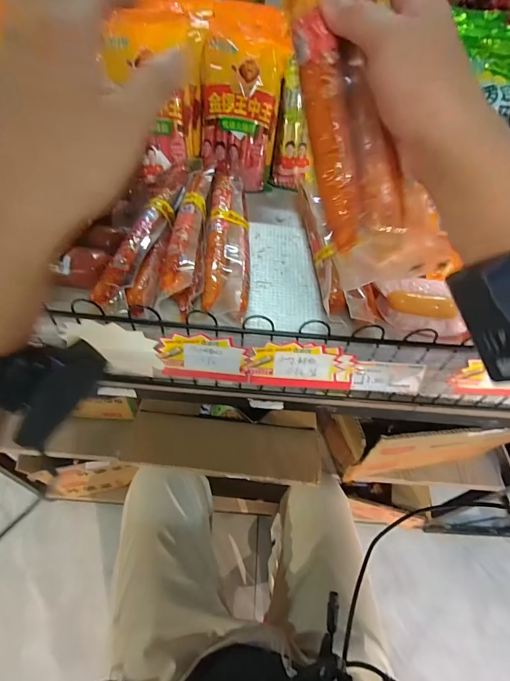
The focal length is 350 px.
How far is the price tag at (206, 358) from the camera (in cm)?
39.4
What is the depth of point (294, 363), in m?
0.390
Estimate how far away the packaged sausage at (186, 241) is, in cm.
44.6
